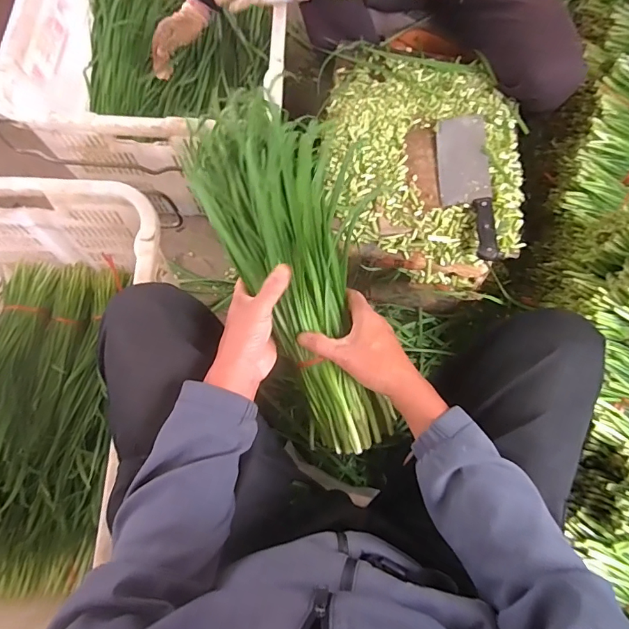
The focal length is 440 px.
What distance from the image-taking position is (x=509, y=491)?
0.415 m

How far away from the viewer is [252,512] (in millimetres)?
494

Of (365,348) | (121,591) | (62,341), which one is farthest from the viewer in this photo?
(62,341)

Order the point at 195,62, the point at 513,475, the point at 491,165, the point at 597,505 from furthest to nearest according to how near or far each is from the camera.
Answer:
1. the point at 195,62
2. the point at 491,165
3. the point at 597,505
4. the point at 513,475

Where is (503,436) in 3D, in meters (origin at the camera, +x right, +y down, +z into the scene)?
(0.210, 0.135, 0.487)

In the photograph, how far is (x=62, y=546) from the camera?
2.344 ft

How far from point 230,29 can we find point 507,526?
1.080 m

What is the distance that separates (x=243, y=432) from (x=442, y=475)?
20.8 cm

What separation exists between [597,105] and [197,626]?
3.649 ft

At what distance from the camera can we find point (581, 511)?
60.5 centimetres

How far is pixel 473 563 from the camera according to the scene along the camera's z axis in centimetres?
41.2

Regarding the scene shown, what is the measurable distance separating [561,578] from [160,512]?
35.7 cm

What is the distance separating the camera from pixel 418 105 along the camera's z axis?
844mm

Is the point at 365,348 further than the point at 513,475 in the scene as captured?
Yes

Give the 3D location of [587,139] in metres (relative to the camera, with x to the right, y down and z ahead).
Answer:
(0.555, -0.356, 0.889)

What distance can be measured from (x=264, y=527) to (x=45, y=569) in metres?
0.496

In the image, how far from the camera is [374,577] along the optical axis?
0.377 m

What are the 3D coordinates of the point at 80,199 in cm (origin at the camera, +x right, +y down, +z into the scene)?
(-36.4, -17.9, 68.0)

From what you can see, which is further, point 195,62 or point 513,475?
point 195,62

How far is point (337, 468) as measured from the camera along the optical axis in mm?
835

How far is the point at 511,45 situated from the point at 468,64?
87 millimetres

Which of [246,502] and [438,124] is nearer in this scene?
[246,502]

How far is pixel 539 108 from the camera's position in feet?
2.691
